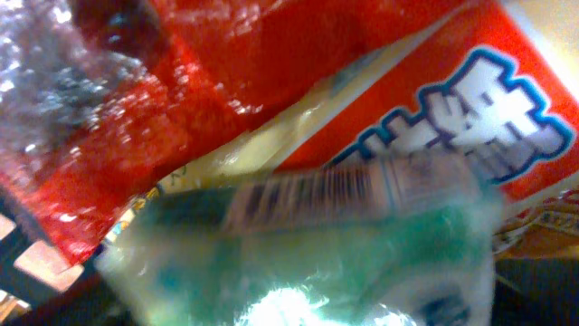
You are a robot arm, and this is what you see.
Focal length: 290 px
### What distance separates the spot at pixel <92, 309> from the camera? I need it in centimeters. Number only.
6.8

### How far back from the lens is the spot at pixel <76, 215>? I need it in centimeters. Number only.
7.1

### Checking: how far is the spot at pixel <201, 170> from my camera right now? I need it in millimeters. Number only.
69

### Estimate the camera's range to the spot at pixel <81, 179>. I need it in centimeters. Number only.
6.6

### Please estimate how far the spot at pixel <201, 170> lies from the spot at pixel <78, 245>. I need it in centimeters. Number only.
4.2

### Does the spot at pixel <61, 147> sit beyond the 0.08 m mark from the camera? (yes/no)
No

